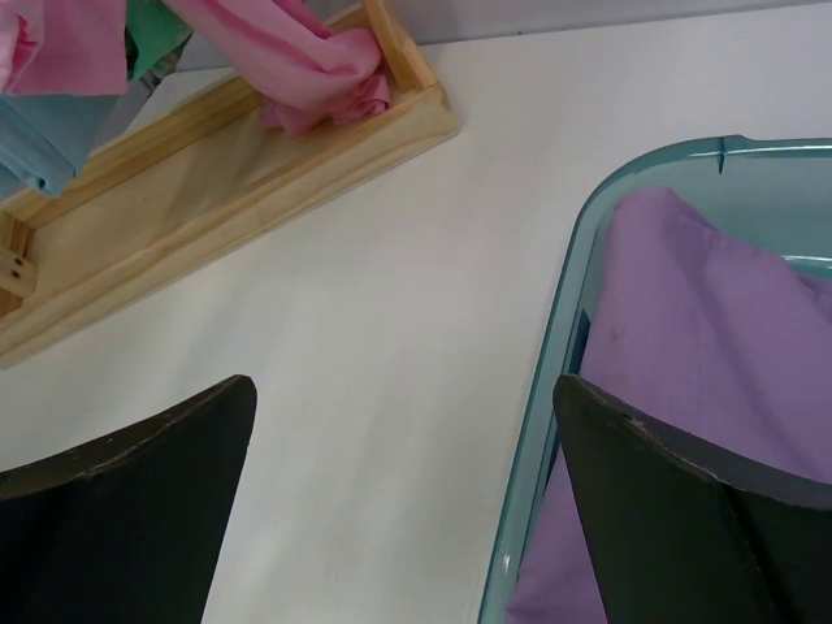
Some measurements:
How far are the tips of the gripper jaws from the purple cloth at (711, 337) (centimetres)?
18

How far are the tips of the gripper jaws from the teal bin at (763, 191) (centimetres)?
28

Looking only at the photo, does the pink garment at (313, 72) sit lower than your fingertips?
no

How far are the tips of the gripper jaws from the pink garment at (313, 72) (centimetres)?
37

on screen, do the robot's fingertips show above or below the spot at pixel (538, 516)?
above

